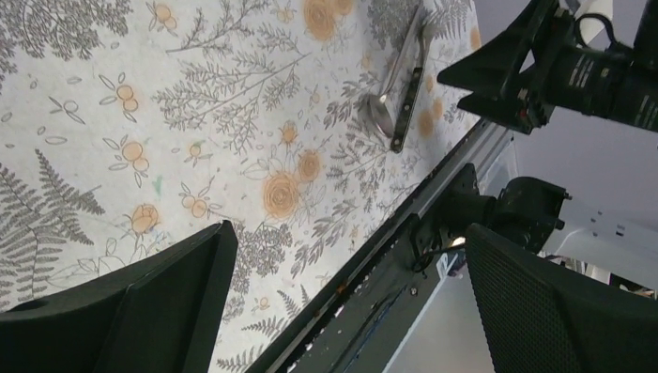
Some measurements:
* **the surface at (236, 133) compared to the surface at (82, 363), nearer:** The surface at (82, 363)
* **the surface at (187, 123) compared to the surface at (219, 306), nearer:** The surface at (219, 306)
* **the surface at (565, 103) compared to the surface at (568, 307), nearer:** The surface at (568, 307)
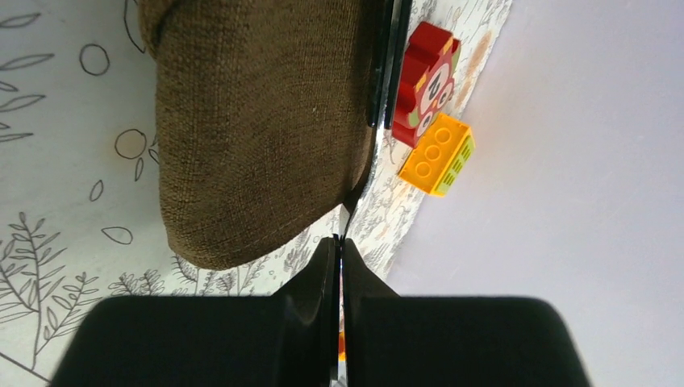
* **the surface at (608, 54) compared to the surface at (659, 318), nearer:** The surface at (608, 54)
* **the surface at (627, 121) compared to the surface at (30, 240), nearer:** The surface at (30, 240)
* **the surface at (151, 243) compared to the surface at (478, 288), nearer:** The surface at (151, 243)
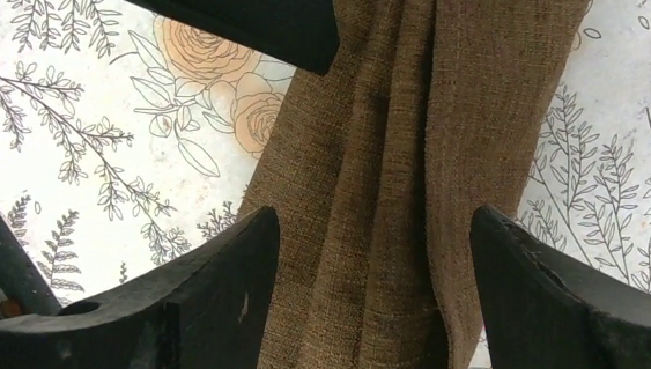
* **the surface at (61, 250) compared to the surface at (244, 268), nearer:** The surface at (244, 268)
